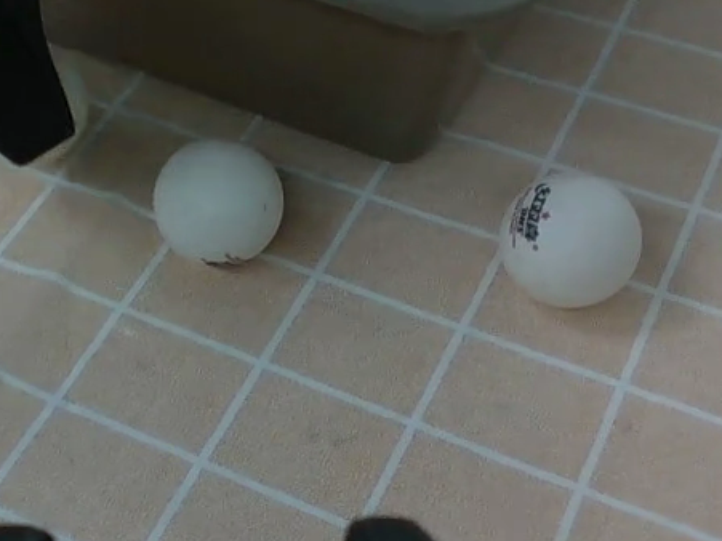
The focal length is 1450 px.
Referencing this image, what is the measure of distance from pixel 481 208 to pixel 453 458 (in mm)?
99

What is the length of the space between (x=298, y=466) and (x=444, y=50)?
12.8 centimetres

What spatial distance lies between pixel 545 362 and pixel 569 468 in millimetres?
37

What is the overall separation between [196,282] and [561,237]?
11.1cm

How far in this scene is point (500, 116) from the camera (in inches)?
20.21

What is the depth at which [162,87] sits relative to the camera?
514 millimetres

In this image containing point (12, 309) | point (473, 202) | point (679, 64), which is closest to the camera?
point (12, 309)

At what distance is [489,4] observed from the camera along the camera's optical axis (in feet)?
1.335

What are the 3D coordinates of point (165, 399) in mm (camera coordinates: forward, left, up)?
(421, 57, -38)

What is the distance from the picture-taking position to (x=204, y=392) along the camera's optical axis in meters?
0.424

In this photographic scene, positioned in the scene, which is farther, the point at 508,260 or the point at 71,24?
the point at 71,24

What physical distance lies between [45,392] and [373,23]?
5.69 inches

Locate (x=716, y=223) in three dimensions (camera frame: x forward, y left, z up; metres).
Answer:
(0.484, -0.111, 0.015)

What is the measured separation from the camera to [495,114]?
51.3 centimetres

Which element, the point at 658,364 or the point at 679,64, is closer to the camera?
the point at 658,364

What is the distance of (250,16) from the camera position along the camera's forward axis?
450mm

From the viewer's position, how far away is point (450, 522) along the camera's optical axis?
0.402 m

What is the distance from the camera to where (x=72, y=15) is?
500mm

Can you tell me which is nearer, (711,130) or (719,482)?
(719,482)

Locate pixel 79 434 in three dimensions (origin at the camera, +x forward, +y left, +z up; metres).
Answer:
(0.411, 0.080, -0.047)

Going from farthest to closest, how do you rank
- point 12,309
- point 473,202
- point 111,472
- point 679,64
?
point 679,64 → point 473,202 → point 12,309 → point 111,472

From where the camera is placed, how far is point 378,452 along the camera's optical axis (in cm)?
41.5

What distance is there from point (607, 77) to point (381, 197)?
4.01 inches
